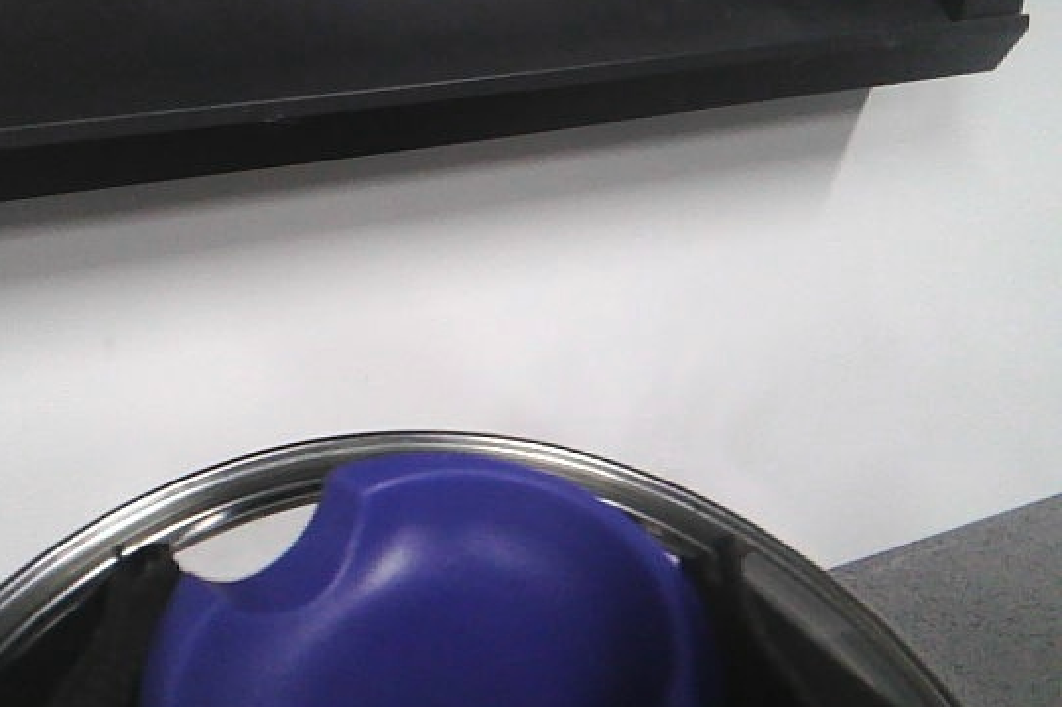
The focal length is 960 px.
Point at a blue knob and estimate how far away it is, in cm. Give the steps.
Pixel: (467, 668)
Edges: (150, 654), (712, 654)
Apparent size = 712 - 150 = 562 px
Actual size ≈ 5.5 cm
Depth = focal length · actual size / apparent size = 960 · 5.5 / 562 = 9.4 cm
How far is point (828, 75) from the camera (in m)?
0.40
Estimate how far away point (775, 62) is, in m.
0.38
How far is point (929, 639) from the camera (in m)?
0.53
